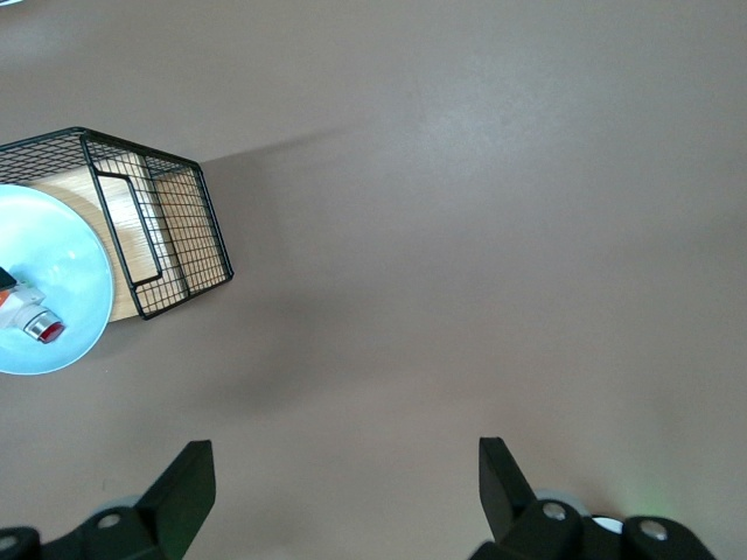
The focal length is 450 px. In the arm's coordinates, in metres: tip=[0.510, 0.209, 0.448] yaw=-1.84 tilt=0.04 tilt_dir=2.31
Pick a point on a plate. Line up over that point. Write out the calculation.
Plate: pixel (50, 250)
Where the gripper would land: (372, 275)
Error right in the image ≈ -0.312 m
Error up in the image ≈ 0.052 m
Image right, in the arm's axes = (cos(yaw), sin(yaw)) = (cos(-1.84), sin(-1.84)) = (-0.266, -0.964)
Image up, in the arm's axes = (-sin(yaw), cos(yaw)) = (0.964, -0.266)
Move = error right · image right + error up · image up = -0.312 · (-0.266, -0.964) + 0.052 · (0.964, -0.266) = (0.133, 0.287) m
New position = tip + move = (0.510, 0.209) + (0.133, 0.287) = (0.643, 0.496) m
Length of the move = √(0.133² + 0.287²) = 0.316 m
Lined up before moving (within 0.02 m)? 0.316 ≥ 0.02, so no
